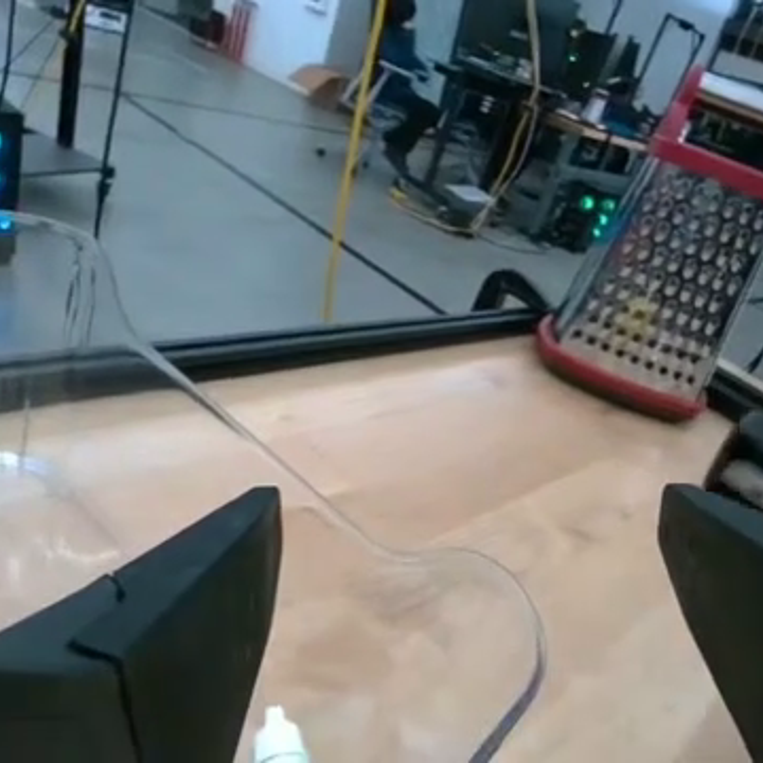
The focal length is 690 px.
displacement to the white-tipped bottle at x=276, y=730, fingertip origin, gripper axes
(A) 54 mm right, then 133 mm down, then 82 mm forward
(B) 54 mm left, then 133 mm down, then 82 mm forward
(C) 54 mm left, then 133 mm up, then 82 mm forward
(D) 54 mm right, then 133 mm up, then 82 mm forward
(B) 54 mm left, then 133 mm down, then 82 mm forward
